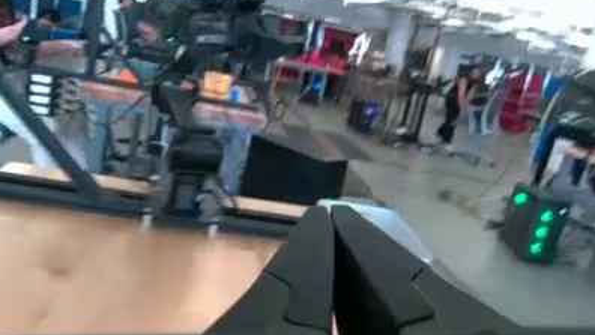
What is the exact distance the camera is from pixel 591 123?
3.56m

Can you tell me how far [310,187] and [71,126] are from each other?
1289 millimetres

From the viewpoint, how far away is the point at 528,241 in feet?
11.37

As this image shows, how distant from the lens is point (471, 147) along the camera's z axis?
5.30 metres

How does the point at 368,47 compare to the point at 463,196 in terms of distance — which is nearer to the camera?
the point at 463,196

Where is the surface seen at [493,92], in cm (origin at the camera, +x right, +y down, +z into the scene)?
(206.4, -79.6, 516.7)

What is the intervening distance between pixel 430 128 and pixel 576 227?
6.675 ft

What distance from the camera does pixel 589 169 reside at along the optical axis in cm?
353.5

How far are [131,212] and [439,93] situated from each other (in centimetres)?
489.2

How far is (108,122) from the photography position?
6.515 ft

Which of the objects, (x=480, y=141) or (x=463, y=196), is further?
(x=480, y=141)

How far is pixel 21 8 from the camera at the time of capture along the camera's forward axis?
2.03 meters

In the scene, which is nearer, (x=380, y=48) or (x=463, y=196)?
(x=463, y=196)

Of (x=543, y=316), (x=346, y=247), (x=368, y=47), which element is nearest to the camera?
(x=346, y=247)

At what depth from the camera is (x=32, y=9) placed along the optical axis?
2.01 metres

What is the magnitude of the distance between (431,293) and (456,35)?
5.51 meters

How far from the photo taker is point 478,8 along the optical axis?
5043 mm

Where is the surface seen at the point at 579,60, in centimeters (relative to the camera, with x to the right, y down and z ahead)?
(283.6, -107.8, 492.5)

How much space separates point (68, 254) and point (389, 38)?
4.95 meters

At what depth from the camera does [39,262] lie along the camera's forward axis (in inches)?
23.98

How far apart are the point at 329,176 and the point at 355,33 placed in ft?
9.35

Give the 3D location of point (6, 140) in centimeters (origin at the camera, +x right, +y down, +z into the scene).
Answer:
(-149.6, -14.0, 246.1)

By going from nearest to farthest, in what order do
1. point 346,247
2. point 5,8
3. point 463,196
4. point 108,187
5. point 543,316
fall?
1. point 346,247
2. point 108,187
3. point 5,8
4. point 543,316
5. point 463,196
